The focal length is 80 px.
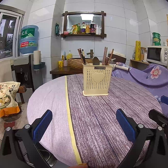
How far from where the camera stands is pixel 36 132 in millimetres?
59

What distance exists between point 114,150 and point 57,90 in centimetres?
40.3

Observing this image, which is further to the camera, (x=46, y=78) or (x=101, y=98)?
(x=46, y=78)

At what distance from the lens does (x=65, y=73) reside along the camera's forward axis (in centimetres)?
97.3

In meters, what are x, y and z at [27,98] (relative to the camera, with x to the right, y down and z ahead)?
(-0.773, 0.184, 0.873)

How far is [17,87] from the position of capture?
40.9cm

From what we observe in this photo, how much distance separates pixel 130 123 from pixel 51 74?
3.689 feet

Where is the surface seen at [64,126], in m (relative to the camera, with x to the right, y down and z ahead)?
(-0.060, 0.129, 0.210)

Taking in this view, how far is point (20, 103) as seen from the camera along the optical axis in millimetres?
444

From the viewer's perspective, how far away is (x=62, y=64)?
1233mm

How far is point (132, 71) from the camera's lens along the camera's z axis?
2.737 feet

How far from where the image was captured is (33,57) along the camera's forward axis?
75.8cm

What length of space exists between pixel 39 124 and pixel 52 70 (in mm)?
1064

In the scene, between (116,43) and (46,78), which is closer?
(46,78)

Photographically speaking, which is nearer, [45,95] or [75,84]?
[45,95]

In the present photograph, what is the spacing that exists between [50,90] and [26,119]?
9.36 inches

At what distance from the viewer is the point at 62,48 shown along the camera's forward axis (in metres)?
1.288
